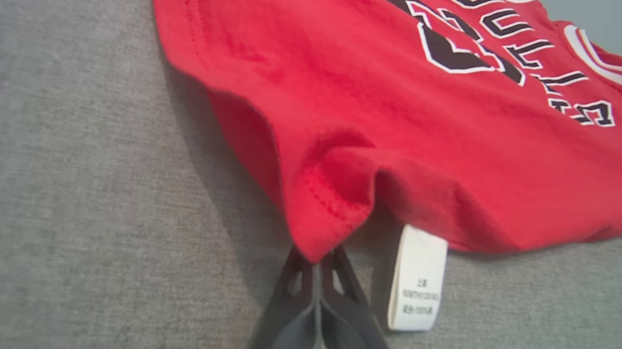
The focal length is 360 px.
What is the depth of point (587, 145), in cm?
20.9
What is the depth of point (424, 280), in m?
0.118
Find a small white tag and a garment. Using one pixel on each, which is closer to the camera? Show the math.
Small white tag: at (419, 263), depth ≈ 11.9 cm
Garment: at (406, 91), depth ≈ 16.5 cm
Depths: 11.9 < 16.5
Closer to the camera: small white tag
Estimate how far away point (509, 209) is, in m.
0.157
